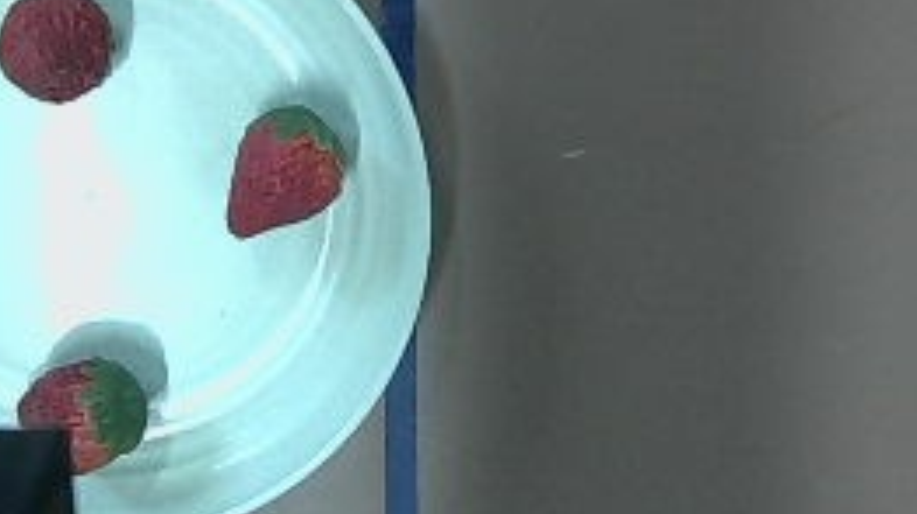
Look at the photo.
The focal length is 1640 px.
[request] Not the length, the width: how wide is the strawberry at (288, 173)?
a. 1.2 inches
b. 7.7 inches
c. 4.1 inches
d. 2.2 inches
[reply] a
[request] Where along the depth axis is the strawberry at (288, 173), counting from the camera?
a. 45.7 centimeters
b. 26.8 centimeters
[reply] a
